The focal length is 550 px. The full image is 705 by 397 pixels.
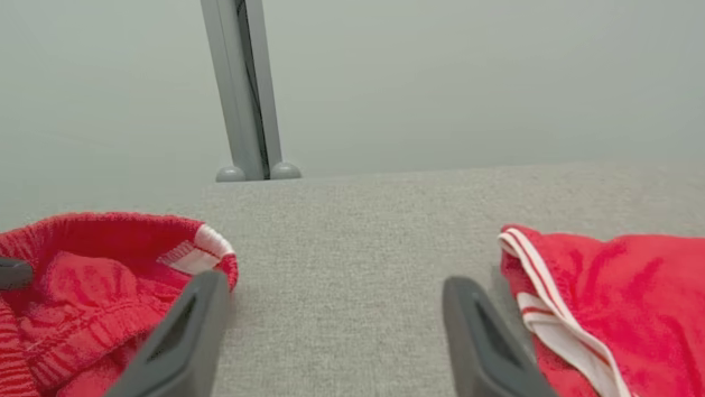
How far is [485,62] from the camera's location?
63.7 centimetres

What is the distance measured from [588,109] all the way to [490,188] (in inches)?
13.55

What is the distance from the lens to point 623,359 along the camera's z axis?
20.1cm

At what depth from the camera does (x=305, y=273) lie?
11.35 inches

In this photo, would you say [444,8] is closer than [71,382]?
No

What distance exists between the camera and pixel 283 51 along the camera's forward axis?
643 mm

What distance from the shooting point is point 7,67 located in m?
0.650

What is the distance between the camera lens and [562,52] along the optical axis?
2.060 ft

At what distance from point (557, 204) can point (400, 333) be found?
0.540ft

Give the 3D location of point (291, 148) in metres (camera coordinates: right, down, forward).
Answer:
(-0.075, -0.062, 0.698)

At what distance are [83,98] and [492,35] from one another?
18.87 inches

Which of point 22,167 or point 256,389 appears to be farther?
point 22,167

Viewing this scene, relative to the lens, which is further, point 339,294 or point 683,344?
point 339,294

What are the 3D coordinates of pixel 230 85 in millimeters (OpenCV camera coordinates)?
(-143, -132, 660)

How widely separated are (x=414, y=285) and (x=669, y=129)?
1.744 ft

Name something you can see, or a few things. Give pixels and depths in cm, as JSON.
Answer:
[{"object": "plain pale wall", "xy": [525, 7], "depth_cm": 60.9}, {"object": "grey upright post", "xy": [231, 29], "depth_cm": 63.4}]

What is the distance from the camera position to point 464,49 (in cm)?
63.2

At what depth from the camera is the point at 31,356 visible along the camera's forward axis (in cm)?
19.9
